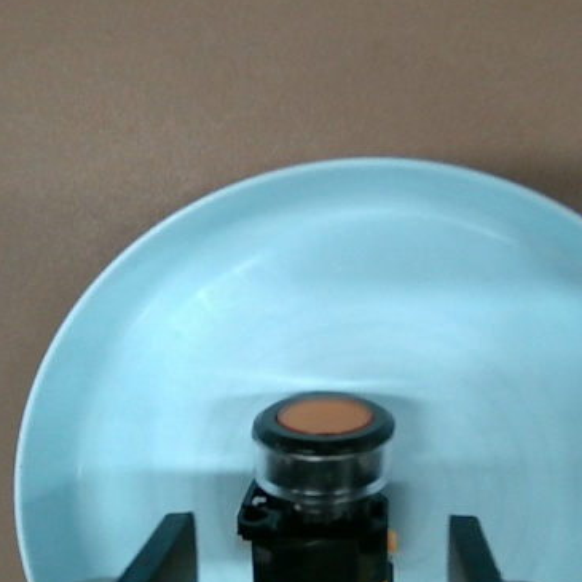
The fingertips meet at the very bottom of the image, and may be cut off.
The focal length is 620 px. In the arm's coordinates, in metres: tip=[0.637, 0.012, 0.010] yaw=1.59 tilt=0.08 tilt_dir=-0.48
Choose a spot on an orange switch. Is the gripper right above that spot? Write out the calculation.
Orange switch: pixel (319, 491)
Spot straight below the gripper: (320, 564)
Error right in the image ≈ 0.003 m
Error up in the image ≈ 0.029 m
Image right, in the arm's axes = (cos(yaw), sin(yaw)) = (cos(1.59), sin(1.59)) = (-0.019, 1.000)
Image up, in the arm's axes = (-sin(yaw), cos(yaw)) = (-1.000, -0.019)
Move = error right × image right + error up × image up = 0.003 × (-0.019, 1.000) + 0.029 × (-1.000, -0.019) = (-0.029, 0.002) m
Goal = tip + move = (0.637, 0.012) + (-0.029, 0.002) = (0.608, 0.014) m
Distance to move = √((-0.029)² + 0.002²) = 0.029 m
Lined up (within 0.02 m)? 0.029 ≥ 0.02, so no
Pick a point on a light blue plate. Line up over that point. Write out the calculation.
Light blue plate: pixel (482, 308)
Spot straight below the gripper: (320, 564)
Error right in the image ≈ 0.042 m
Error up in the image ≈ 0.067 m
Image right, in the arm's axes = (cos(yaw), sin(yaw)) = (cos(1.59), sin(1.59)) = (-0.019, 1.000)
Image up, in the arm's axes = (-sin(yaw), cos(yaw)) = (-1.000, -0.019)
Move = error right × image right + error up × image up = 0.042 × (-0.019, 1.000) + 0.067 × (-1.000, -0.019) = (-0.068, 0.041) m
Goal = tip + move = (0.637, 0.012) + (-0.068, 0.041) = (0.569, 0.053) m
Distance to move = √((-0.068)² + 0.041²) = 0.079 m
Already lined up (within 0.02 m)? 0.079 ≥ 0.02, so no
